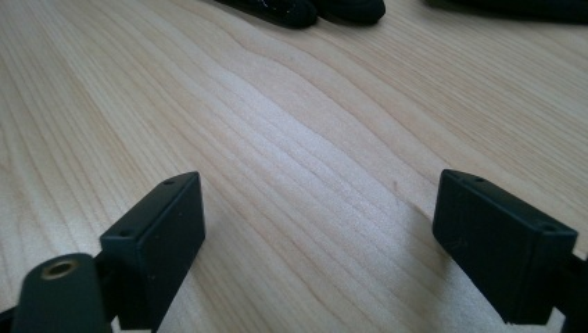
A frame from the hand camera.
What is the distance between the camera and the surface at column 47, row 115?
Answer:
0.127 meters
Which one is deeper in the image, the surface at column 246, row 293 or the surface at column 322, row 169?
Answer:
the surface at column 322, row 169
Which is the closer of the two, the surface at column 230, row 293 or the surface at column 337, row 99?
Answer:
the surface at column 230, row 293
